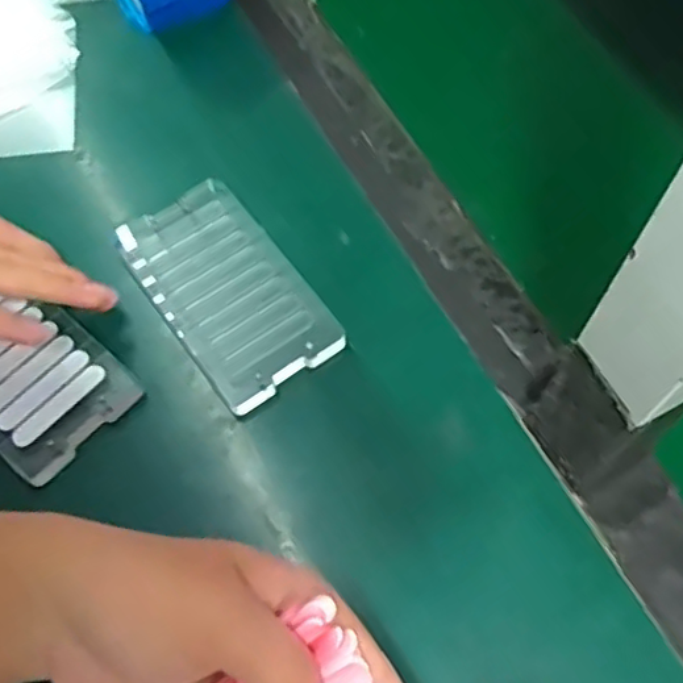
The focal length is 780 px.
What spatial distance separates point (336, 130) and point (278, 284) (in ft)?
0.367

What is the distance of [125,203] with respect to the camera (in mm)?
436

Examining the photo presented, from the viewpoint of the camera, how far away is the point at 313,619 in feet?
0.862

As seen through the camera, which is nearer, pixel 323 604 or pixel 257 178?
pixel 323 604

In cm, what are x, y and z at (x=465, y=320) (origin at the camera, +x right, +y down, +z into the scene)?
(6.5, -1.1, 40.7)

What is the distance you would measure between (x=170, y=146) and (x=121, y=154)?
0.027 m

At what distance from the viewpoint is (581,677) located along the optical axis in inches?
12.81

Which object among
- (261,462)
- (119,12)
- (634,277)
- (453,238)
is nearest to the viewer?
(634,277)

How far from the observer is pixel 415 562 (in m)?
0.352

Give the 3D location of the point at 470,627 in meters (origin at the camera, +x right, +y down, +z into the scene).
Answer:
(0.056, 0.124, 0.335)

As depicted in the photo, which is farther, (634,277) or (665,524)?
(665,524)

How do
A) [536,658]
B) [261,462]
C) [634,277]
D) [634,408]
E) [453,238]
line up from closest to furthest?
1. [634,277]
2. [634,408]
3. [536,658]
4. [261,462]
5. [453,238]

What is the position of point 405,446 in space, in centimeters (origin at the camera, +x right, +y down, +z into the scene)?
(3.2, 5.2, 38.2)

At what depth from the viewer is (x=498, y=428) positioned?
38.5 centimetres

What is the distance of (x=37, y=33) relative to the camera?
491 millimetres

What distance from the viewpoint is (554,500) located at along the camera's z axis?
0.361 metres

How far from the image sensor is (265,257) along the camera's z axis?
1.359 ft

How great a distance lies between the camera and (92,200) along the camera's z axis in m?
0.437

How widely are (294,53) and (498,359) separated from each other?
23.4 centimetres

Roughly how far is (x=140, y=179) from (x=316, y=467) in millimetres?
191

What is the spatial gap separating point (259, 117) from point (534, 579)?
11.83 inches

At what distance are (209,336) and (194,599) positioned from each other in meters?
0.171

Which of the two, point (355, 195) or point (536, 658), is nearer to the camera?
point (536, 658)
